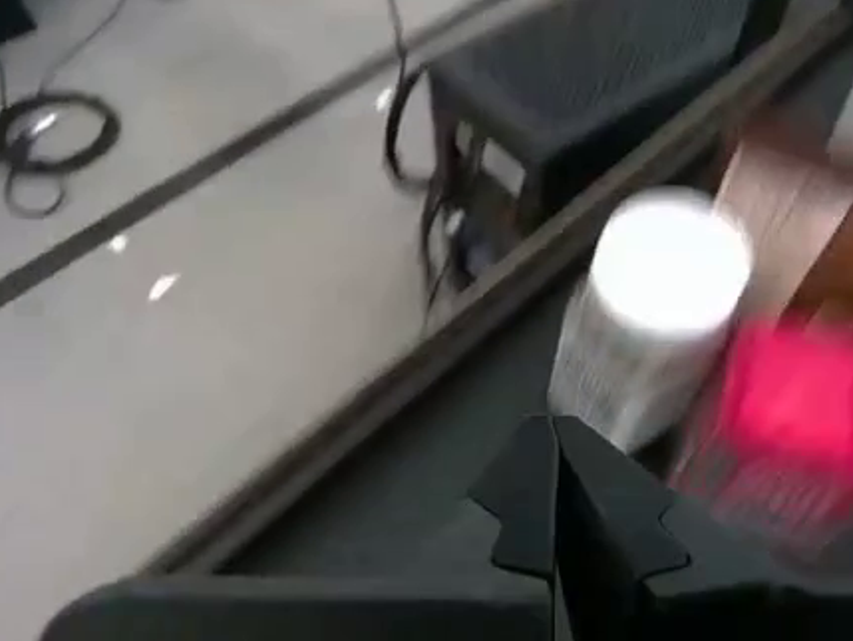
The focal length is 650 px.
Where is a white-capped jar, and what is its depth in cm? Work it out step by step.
Location: (655, 319)
Opposite edges: (579, 282), (719, 349)
Apparent size = √((719 - 579)² + (349 - 282)²) = 155 px
True size ≈ 4.9 cm
Depth = focal length × true size / apparent size = 650 × 4.9 / 155 = 20.5 cm
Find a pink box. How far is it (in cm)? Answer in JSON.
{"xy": [834, 409], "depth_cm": 19.4}
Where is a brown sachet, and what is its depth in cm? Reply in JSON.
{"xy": [802, 198], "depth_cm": 21.1}
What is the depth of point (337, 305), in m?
1.318
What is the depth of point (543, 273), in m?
0.302
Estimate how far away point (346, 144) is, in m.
1.556
